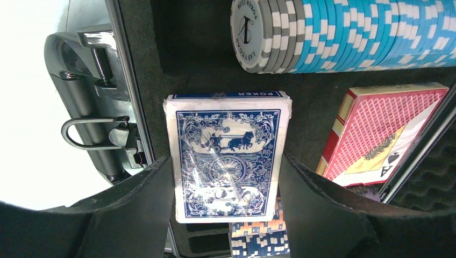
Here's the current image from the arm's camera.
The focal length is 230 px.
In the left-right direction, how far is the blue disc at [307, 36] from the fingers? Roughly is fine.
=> 34 mm to the right
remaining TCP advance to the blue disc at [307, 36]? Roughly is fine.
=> 11 mm
